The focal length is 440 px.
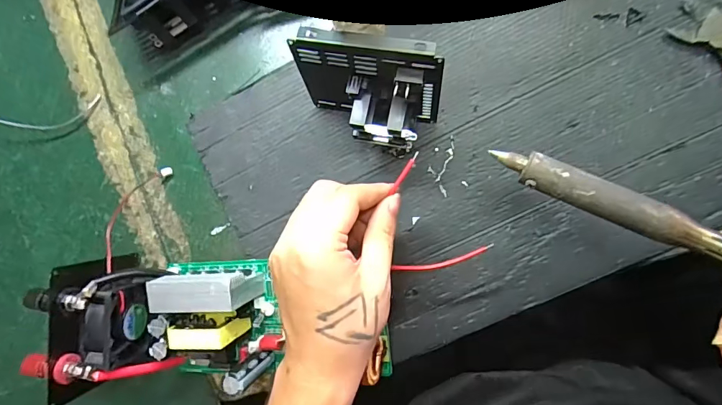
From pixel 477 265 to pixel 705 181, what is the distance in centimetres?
17.1

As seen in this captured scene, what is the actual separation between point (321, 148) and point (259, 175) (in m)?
0.056

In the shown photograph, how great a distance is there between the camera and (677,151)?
0.316m

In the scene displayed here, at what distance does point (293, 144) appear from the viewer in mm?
361

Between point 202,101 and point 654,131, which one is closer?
point 654,131

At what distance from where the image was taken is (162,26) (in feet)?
1.186

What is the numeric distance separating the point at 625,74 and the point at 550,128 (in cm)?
6.4

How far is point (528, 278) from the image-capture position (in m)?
0.331

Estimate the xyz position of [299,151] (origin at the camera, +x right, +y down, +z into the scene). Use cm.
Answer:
(-5.1, -4.2, 36.0)

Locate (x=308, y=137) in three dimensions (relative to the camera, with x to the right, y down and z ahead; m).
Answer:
(-0.043, -0.053, 0.359)

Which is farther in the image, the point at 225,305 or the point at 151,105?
the point at 151,105

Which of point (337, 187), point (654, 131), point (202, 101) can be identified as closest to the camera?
point (337, 187)

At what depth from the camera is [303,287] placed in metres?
0.249

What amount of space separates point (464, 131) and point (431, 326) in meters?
0.154

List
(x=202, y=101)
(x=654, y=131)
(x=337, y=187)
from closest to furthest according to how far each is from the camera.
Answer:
(x=337, y=187)
(x=654, y=131)
(x=202, y=101)

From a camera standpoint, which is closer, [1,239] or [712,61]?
[712,61]

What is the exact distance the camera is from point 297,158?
36.1cm

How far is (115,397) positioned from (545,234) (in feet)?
1.303

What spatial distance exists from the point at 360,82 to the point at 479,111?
101 mm

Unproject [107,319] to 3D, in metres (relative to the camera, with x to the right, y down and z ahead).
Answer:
(-0.185, 0.085, 0.319)

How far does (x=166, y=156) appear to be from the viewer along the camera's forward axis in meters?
0.379

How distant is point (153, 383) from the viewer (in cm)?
38.8

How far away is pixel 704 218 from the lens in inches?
12.30
